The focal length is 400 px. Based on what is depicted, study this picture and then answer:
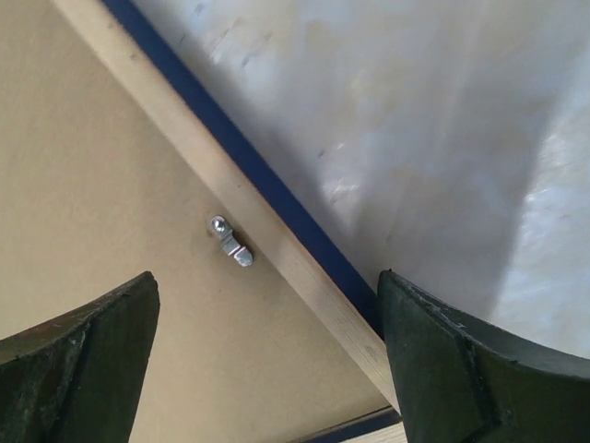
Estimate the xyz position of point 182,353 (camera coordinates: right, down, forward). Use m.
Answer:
(-0.058, 0.068, 0.202)

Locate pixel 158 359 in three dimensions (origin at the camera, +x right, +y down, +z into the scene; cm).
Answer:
(-7.4, 7.4, 21.0)

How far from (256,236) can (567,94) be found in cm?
10.8

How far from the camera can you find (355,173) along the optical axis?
14.1 centimetres

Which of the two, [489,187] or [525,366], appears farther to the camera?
[489,187]

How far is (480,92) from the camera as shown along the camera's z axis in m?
0.12

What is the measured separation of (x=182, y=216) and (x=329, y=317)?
0.07 meters

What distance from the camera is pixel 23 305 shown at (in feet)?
0.77

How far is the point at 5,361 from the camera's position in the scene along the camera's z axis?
6.6 centimetres

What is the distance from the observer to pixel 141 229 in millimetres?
181

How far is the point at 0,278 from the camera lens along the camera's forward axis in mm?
234

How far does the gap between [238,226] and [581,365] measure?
0.399 ft

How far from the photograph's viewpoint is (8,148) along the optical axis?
0.623 feet

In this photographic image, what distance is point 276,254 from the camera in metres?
0.15

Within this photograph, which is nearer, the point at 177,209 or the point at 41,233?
the point at 177,209

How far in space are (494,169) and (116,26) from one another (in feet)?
0.45

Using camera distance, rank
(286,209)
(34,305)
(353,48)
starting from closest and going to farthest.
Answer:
(353,48)
(286,209)
(34,305)
